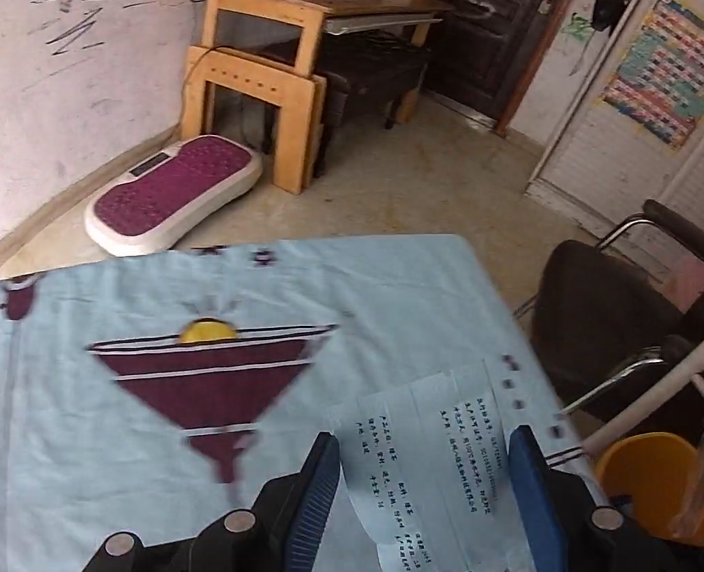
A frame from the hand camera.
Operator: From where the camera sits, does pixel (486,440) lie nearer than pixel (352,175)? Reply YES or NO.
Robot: YES.
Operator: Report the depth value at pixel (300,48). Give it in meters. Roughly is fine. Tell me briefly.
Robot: It's roughly 1.2 m from the lens.
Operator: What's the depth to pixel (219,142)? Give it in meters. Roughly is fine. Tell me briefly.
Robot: Somewhere near 1.5 m.
